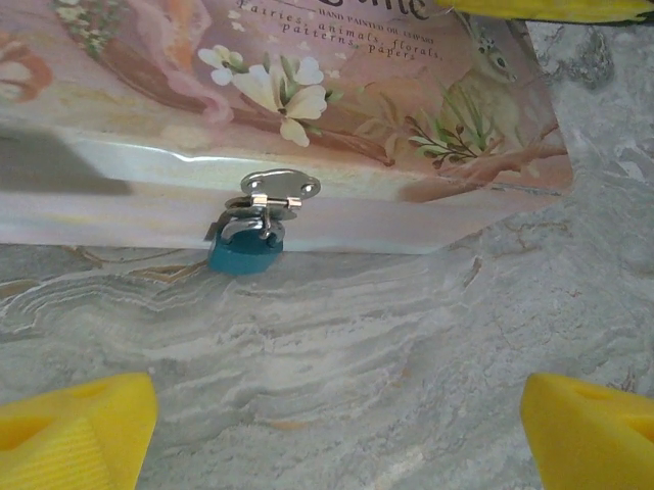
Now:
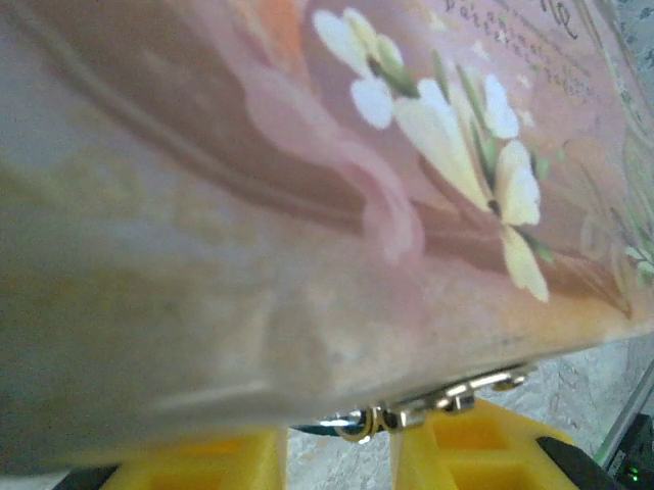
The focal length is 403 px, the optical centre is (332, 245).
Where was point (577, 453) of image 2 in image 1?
on the gripper
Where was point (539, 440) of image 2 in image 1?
on the gripper
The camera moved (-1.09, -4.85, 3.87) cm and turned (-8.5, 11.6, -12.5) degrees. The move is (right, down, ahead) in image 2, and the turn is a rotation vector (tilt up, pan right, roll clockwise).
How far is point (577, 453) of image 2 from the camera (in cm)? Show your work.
Same point in image 1: it moves with the camera, so can't triangulate
Estimated depth ≈ 5.8 cm
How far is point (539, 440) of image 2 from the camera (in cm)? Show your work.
Same point in image 1: it moves with the camera, so can't triangulate
Estimated depth ≈ 6.1 cm
